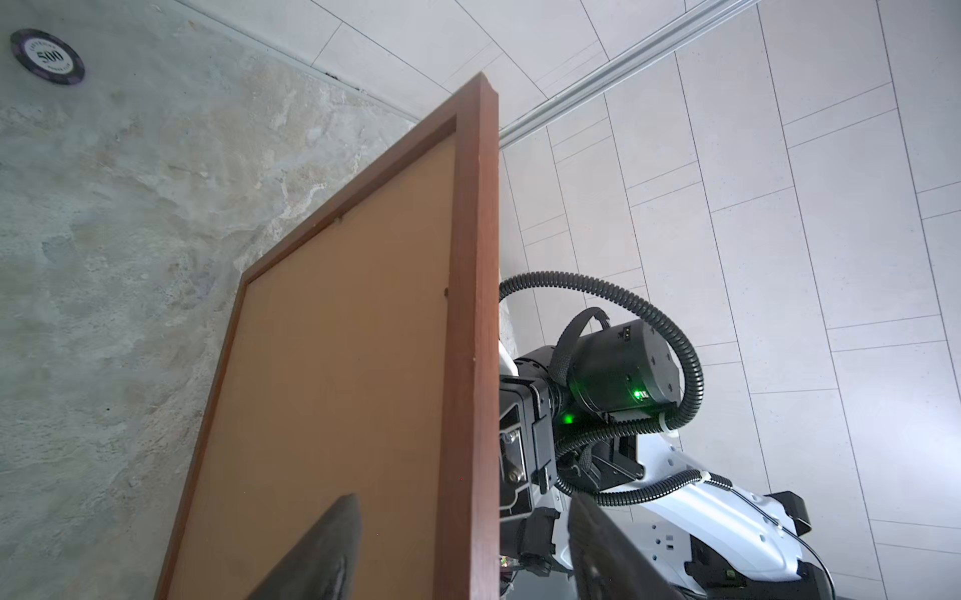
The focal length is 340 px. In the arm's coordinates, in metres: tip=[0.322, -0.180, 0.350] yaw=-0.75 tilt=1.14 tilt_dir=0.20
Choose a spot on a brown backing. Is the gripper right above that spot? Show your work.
Brown backing: pixel (245, 515)
Where the gripper would land: (157, 472)
Gap right in the image ≈ 0.022 m
Gap up in the image ≈ -0.021 m
Image right, in the arm's axes = (cos(yaw), sin(yaw)) = (cos(-0.75), sin(-0.75)) = (0.732, -0.682)
Image up, in the arm's axes = (-sin(yaw), cos(yaw)) = (0.682, 0.732)
Move = gap right × image right + gap up × image up = 0.022 × (0.732, -0.682) + (-0.021) × (0.682, 0.732) = (0.002, -0.030) m
New position = tip + move = (0.322, -0.180) + (0.002, -0.030) = (0.324, -0.210) m
Length of the move = √(0.002² + (-0.030)²) = 0.030 m
Lined up (within 0.02 m)? 0.030 ≥ 0.02, so no
